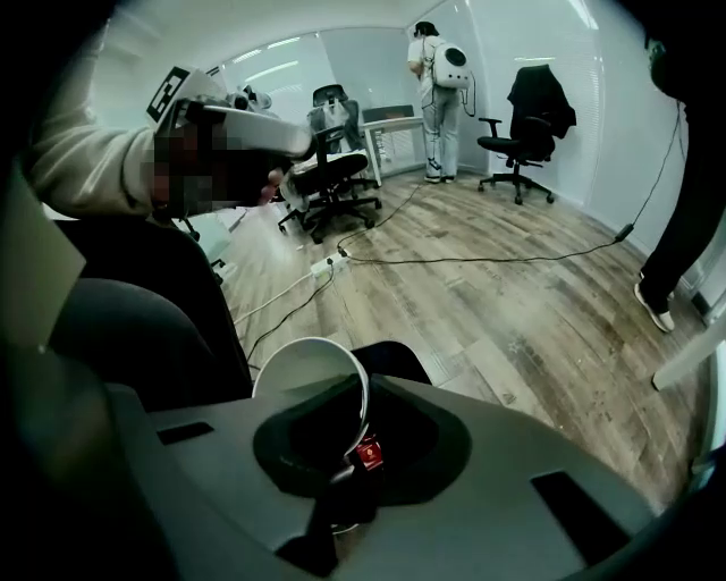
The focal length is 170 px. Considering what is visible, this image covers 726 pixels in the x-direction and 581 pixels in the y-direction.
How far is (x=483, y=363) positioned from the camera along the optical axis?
1.305 feet

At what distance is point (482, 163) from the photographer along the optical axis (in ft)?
5.071

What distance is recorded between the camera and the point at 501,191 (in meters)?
1.162

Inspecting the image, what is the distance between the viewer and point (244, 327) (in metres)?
0.742

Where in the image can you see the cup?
(304, 369)

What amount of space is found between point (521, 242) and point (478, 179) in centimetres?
131.9

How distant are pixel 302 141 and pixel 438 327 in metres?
0.544

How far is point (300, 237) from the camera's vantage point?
1307mm

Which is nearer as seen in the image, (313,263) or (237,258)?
(313,263)

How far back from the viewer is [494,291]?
21.45 inches

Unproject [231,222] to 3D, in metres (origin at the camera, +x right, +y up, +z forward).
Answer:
(-2.222, 1.166, 2.321)

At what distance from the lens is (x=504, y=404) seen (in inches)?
12.25

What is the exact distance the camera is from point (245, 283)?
1.048m

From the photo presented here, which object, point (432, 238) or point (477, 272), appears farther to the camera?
point (432, 238)

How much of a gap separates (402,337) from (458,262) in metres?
0.428

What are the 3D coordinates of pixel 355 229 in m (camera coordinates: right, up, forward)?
(-0.069, 0.434, 1.137)

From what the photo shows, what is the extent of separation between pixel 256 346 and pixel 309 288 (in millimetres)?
351

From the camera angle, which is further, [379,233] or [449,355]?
[379,233]
